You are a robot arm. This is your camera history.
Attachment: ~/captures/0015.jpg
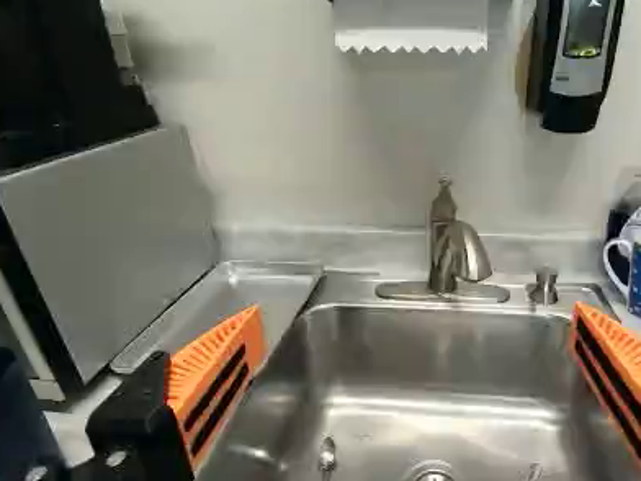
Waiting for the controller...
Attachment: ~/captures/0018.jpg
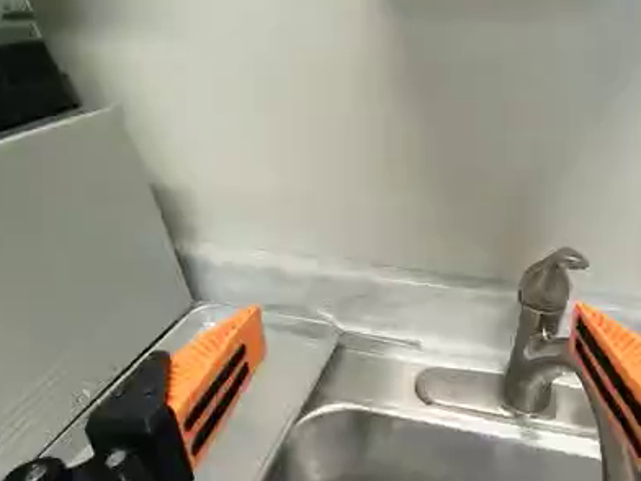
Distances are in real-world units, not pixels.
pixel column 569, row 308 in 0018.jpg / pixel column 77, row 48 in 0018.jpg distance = 703 millimetres
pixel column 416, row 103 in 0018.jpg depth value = 415 millimetres
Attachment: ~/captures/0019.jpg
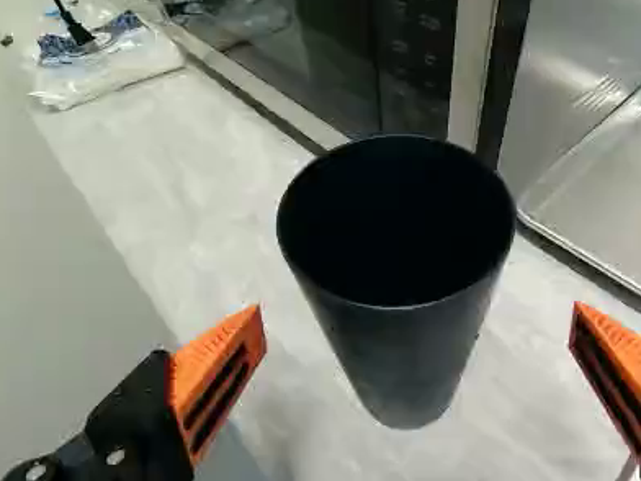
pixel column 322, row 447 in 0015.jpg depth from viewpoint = 722 millimetres
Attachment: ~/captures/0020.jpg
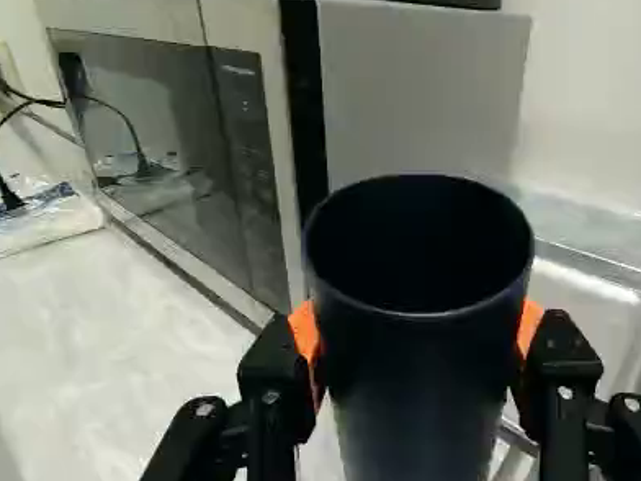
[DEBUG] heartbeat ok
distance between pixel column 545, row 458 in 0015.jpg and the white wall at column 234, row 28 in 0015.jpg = 938 millimetres
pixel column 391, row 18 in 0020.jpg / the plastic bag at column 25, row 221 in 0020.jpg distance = 638 millimetres
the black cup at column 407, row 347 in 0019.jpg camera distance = 140 millimetres
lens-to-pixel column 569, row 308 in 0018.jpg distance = 441 millimetres
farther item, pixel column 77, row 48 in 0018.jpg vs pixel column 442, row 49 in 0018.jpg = pixel column 77, row 48 in 0018.jpg
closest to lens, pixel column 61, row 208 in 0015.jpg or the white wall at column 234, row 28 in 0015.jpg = pixel column 61, row 208 in 0015.jpg
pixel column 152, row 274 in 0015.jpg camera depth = 740 millimetres
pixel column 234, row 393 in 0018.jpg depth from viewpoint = 173 millimetres
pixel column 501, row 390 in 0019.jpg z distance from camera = 247 millimetres
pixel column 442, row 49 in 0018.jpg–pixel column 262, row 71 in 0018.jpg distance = 210 millimetres
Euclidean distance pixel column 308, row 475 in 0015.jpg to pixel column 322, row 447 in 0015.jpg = 47 millimetres
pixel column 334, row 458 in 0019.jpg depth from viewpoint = 249 millimetres
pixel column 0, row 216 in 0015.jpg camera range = 514 millimetres
